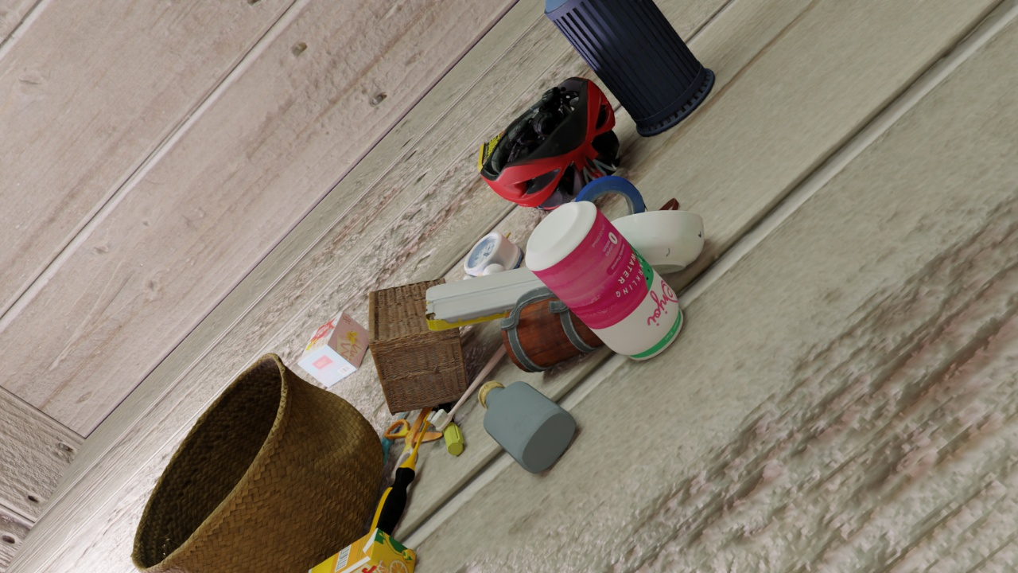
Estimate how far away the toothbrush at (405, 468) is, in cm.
90.5
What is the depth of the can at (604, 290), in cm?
73.4
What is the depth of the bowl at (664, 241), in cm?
78.9
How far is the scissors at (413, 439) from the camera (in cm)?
97.8
